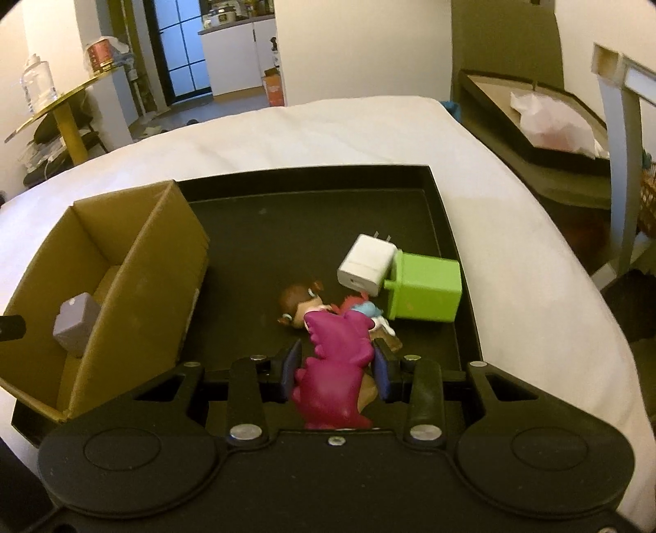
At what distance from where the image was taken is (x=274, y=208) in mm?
333

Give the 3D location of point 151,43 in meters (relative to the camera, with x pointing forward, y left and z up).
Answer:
(2.053, 1.930, 2.355)

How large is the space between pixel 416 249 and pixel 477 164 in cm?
21.4

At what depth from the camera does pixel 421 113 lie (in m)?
0.530

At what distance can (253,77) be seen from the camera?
7.360 ft

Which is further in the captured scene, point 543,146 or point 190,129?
point 190,129

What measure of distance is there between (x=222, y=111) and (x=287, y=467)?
263.1cm

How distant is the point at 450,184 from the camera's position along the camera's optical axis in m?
0.352

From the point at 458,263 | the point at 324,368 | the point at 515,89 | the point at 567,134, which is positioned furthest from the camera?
the point at 515,89

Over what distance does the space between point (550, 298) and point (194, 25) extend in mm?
3467

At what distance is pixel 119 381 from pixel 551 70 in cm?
109.0

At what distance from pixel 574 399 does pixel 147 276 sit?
32.3 centimetres

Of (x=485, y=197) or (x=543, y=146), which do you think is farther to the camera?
(x=543, y=146)

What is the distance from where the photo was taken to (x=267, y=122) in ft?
1.828

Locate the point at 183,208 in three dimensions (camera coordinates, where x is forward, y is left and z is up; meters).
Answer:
(0.221, 0.124, 0.050)

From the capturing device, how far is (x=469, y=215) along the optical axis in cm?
31.0

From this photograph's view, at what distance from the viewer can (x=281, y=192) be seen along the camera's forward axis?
34.9 centimetres

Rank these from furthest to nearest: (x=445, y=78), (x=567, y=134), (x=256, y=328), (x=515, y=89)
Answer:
(x=445, y=78)
(x=515, y=89)
(x=567, y=134)
(x=256, y=328)

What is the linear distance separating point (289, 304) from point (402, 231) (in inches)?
5.53

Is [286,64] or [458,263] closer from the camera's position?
[458,263]

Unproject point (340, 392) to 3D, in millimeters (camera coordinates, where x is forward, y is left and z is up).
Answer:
(109, -1, -46)

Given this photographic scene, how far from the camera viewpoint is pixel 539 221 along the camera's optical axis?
0.296 meters

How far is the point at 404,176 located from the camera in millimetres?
327
